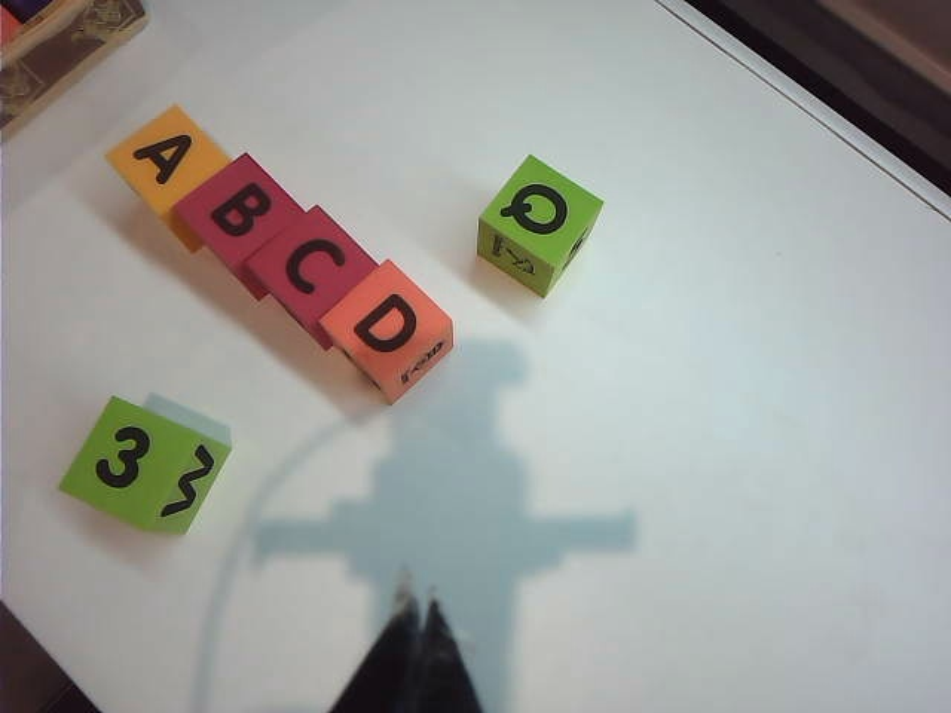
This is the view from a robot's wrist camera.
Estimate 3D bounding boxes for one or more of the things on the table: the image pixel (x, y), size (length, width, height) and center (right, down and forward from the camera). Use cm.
1. green letter block: [140, 467], [5.4, 5.0, 5.1], [-16.7, 5.9, 35.8] cm
2. red letter block: [385, 324], [5.6, 5.1, 5.1], [-4.6, -0.9, 38.0] cm
3. green letter block: [532, 229], [5.5, 5.5, 5.1], [3.6, -7.2, 40.0] cm

